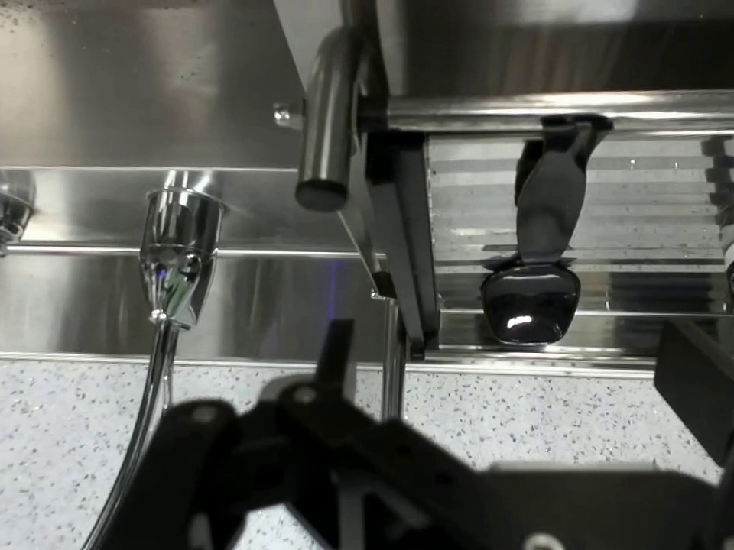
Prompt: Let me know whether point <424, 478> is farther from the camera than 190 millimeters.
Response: No.

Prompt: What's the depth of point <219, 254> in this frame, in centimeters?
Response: Around 49.1 centimeters.

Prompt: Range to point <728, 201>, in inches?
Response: Looks like 9.6 inches.

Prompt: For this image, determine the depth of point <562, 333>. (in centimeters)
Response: It's roughly 32.8 centimeters from the lens.

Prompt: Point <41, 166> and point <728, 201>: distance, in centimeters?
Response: It's about 40.3 centimeters.

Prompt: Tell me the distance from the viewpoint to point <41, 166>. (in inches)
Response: Point <41, 166> sits about 15.1 inches away.

